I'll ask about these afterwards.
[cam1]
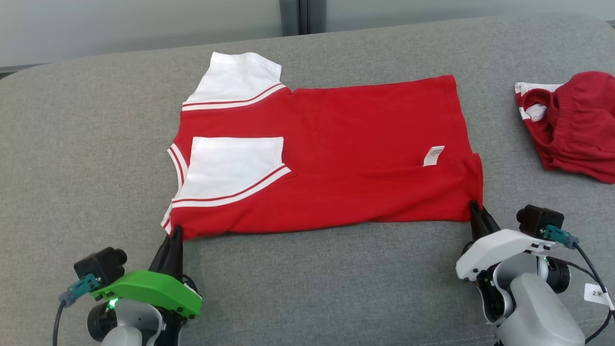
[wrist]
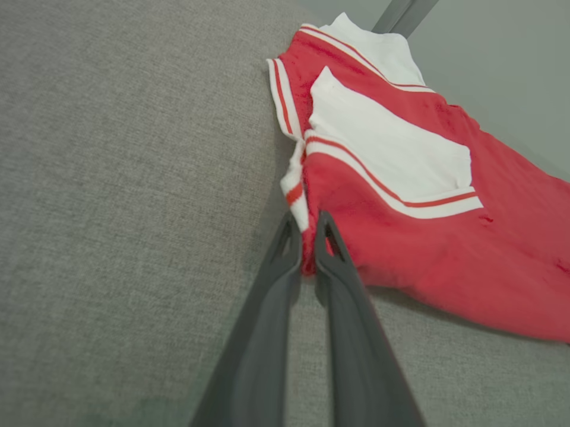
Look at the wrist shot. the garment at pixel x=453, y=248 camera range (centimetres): 17
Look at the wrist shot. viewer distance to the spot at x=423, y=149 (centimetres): 22
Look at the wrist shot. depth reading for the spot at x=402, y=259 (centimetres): 14
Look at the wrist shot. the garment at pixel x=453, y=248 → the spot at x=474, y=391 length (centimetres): 8
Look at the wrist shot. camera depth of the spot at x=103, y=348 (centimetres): 10
